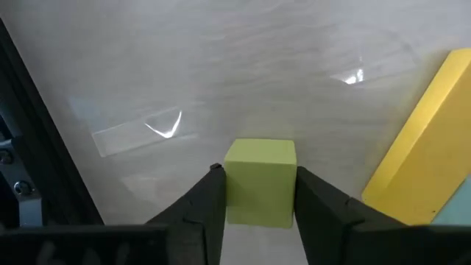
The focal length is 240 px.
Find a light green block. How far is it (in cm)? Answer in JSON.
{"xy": [259, 182], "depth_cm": 9.8}
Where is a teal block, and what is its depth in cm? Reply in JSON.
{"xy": [455, 214], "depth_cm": 12.0}
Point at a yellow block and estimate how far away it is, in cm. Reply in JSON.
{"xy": [425, 150], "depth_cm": 10.1}
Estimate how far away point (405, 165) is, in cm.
10.4
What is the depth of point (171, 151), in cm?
13.6
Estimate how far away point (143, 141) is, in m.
0.138
